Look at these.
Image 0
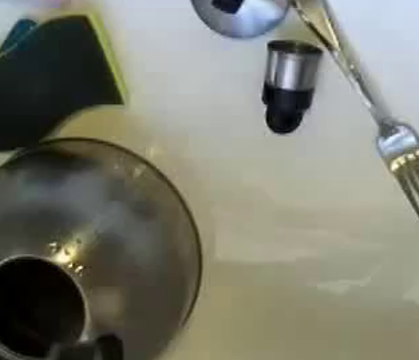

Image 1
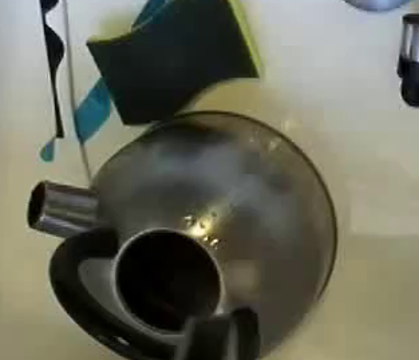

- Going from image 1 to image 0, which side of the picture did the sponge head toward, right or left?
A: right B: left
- B
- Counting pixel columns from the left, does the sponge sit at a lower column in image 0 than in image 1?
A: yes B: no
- A
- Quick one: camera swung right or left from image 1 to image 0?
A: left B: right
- B
